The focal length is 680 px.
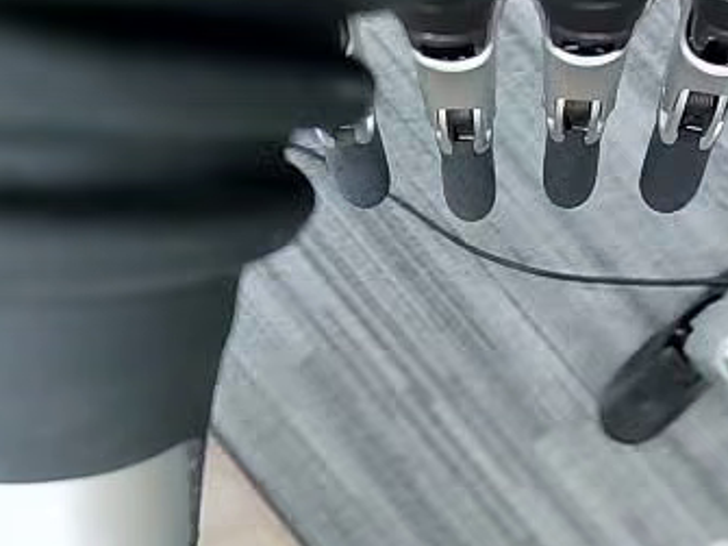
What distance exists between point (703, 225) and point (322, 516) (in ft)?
1.540

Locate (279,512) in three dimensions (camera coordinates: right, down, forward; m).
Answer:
(-0.091, 0.256, 0.723)

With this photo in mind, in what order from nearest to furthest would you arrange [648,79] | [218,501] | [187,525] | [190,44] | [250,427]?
[190,44], [187,525], [648,79], [218,501], [250,427]

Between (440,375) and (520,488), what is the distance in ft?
0.444

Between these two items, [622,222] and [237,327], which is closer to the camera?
[622,222]

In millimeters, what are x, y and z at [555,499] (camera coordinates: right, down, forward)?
(183, 217, 627)

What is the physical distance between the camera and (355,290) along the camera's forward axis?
69.6 cm

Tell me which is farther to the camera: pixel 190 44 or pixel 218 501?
pixel 218 501

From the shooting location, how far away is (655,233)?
1.971 feet

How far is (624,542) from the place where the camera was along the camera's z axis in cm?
60.5

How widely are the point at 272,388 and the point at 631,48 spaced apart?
47.3 cm

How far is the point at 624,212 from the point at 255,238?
23.79 inches

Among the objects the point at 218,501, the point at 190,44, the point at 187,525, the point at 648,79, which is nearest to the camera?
the point at 190,44

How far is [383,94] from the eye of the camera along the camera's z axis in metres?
0.690

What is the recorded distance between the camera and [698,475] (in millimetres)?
584

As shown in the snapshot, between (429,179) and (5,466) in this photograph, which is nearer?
(5,466)

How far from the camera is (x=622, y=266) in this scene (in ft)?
2.000

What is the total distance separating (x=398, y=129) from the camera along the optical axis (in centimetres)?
68.3

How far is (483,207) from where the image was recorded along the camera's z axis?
194 millimetres

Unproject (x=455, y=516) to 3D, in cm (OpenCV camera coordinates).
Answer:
(9.0, 24.3, 66.0)

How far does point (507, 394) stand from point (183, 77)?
626mm

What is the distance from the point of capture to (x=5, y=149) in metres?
0.046
